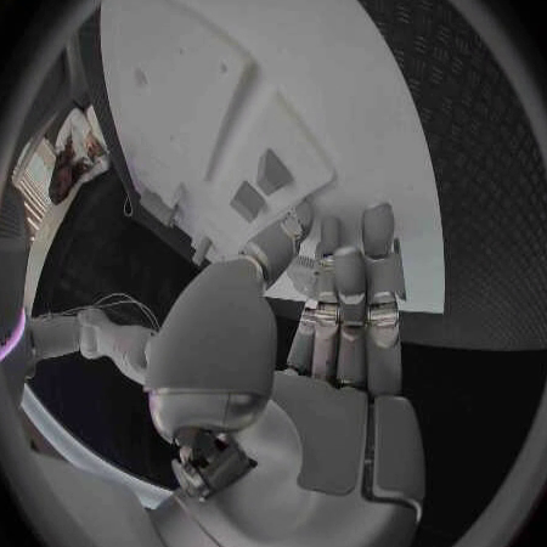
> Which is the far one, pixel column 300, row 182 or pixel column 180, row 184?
Pixel column 180, row 184.
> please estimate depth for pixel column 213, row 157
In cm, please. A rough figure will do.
12 centimeters.
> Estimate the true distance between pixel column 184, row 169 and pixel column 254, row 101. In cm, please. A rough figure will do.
11 centimeters.
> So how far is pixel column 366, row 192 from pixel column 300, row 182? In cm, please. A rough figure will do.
4 centimeters.
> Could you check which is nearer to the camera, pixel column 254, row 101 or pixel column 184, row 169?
Pixel column 254, row 101.
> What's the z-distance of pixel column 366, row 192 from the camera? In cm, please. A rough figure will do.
9 centimeters.
